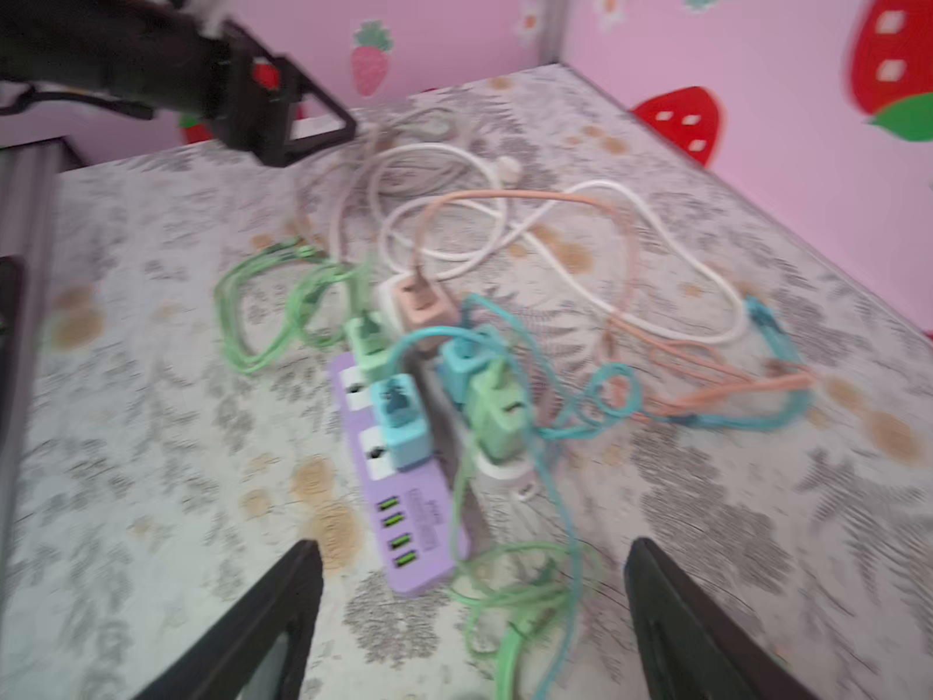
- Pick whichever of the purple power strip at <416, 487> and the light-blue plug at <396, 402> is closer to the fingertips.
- the light-blue plug
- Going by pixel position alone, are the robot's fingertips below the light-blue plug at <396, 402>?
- yes
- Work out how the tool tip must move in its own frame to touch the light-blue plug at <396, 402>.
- left: 4.2 cm, down: 4.3 cm, forward: 12.5 cm
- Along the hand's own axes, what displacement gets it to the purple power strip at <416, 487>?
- left: 3.4 cm, down: 10.0 cm, forward: 12.0 cm
